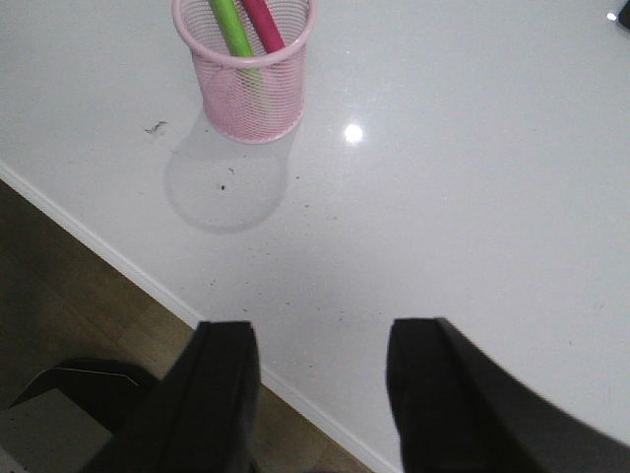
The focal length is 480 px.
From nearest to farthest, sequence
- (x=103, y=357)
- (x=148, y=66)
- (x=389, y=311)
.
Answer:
1. (x=389, y=311)
2. (x=148, y=66)
3. (x=103, y=357)

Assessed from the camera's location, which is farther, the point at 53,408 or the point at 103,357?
the point at 103,357

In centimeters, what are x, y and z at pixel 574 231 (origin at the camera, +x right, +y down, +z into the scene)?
(19.9, 0.4, 37.1)

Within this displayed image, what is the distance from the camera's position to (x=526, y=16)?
449 millimetres

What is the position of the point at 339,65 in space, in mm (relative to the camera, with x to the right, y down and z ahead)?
(23, -137, 417)

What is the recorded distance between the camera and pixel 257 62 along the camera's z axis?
0.949 feet

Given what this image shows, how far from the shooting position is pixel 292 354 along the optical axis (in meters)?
0.326

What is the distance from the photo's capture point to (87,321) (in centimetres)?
109.8

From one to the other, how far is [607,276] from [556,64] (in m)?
0.192

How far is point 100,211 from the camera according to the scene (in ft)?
1.169

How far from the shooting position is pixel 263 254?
13.80 inches

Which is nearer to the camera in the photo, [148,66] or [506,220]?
[506,220]

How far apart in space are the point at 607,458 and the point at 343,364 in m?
0.269

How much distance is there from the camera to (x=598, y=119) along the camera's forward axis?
41.0cm

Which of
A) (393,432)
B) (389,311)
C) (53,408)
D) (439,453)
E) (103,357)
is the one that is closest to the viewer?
(439,453)

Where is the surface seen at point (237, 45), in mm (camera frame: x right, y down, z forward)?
(-51, -122, 332)

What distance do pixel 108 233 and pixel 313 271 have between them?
150 mm

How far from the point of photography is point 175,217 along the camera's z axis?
1.173ft

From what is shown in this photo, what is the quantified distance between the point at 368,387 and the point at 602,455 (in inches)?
10.51

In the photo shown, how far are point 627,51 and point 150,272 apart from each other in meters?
0.452

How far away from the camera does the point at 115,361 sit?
3.513 feet

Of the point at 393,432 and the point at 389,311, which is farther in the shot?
the point at 389,311

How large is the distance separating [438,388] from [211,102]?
0.304 m
